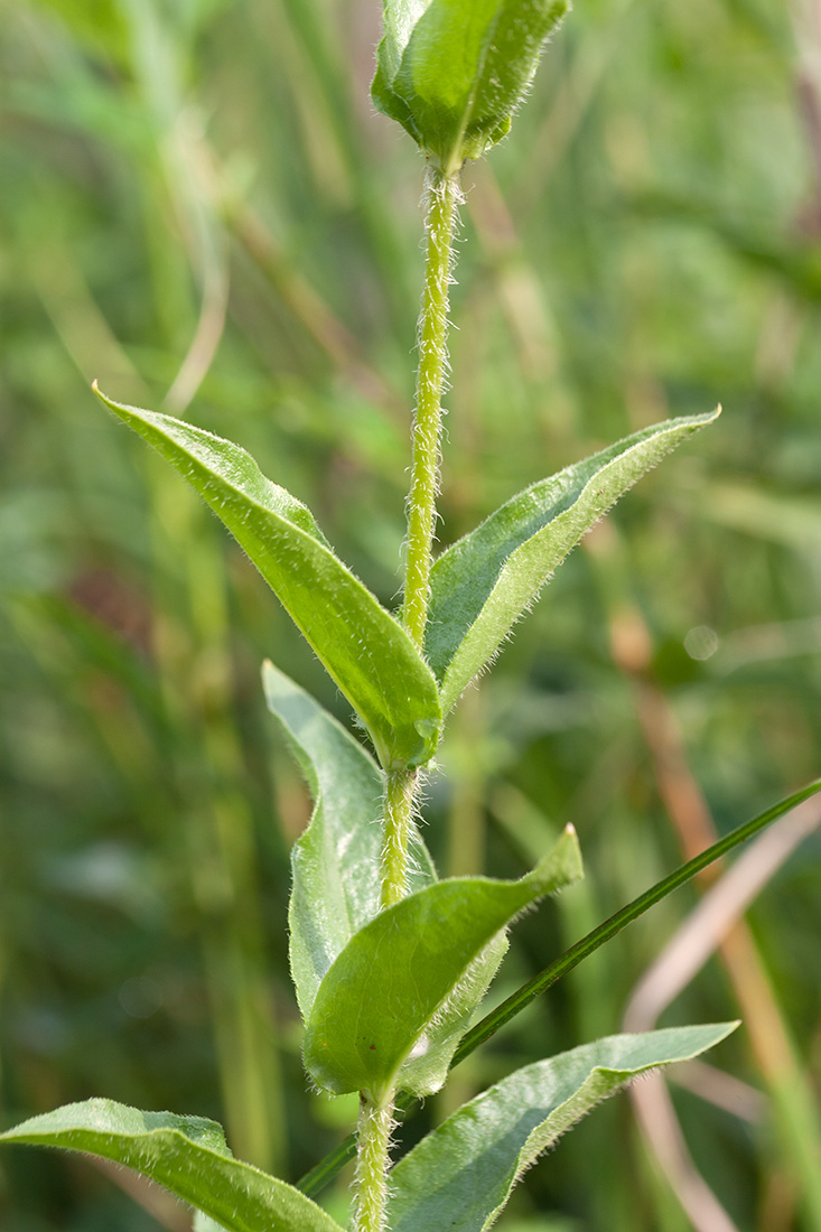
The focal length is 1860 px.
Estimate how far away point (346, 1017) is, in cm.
24.7
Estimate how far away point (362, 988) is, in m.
0.243
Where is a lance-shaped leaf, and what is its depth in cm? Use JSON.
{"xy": [310, 587], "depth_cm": 24.2}
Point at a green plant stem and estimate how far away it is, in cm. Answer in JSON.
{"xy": [428, 401], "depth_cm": 24.8}
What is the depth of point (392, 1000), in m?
0.244
